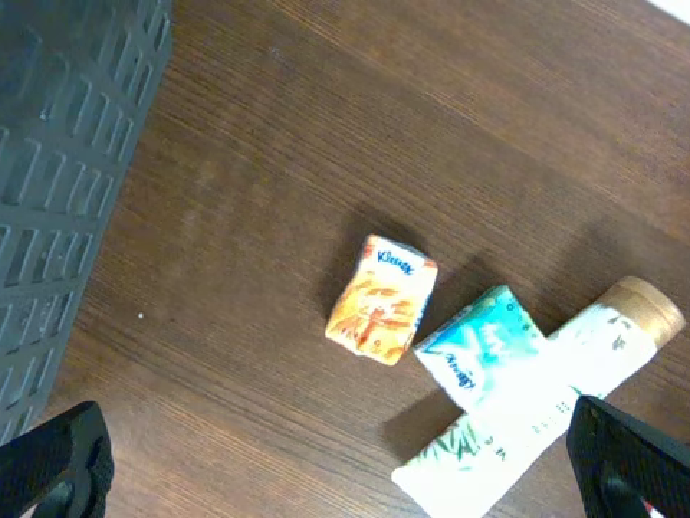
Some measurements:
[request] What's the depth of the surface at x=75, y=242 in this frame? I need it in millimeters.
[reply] about 257 millimeters
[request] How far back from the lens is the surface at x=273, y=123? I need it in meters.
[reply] about 0.329 meters
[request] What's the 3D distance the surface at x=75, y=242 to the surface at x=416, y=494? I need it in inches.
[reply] about 10.4 inches
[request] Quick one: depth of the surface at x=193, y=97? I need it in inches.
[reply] about 12.8 inches
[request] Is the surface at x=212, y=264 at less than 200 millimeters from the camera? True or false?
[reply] false
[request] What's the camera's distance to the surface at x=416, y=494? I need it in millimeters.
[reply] about 310 millimeters
